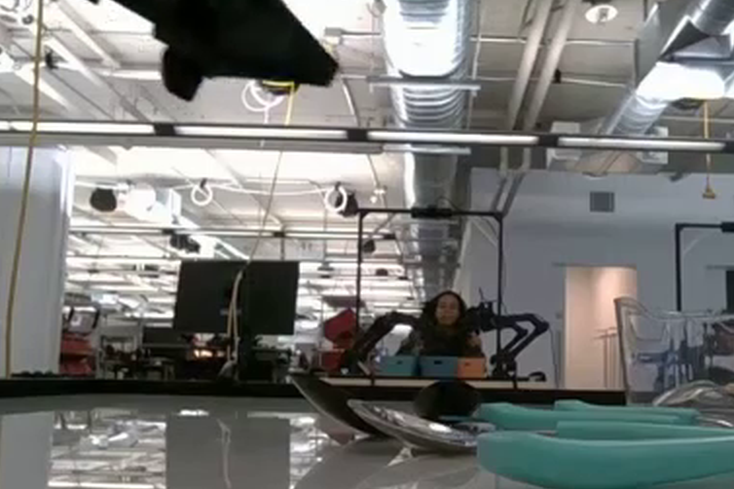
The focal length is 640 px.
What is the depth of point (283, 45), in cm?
38.0
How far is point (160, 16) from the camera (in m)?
0.36
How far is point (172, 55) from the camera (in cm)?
41.9
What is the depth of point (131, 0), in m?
0.36
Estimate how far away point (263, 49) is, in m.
0.37
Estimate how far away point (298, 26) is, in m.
0.39
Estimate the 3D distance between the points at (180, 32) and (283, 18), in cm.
9.0
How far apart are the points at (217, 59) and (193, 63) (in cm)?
8.0
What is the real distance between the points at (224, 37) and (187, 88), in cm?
9.4
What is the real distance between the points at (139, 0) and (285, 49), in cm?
8.1
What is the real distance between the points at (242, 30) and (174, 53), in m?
0.09
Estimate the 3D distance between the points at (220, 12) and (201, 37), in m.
0.04
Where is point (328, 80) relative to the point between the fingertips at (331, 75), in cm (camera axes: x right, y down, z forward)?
-0.3, 0.3, 0.1
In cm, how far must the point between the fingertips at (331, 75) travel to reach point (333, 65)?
0.9
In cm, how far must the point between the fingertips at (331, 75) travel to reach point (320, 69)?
1.4
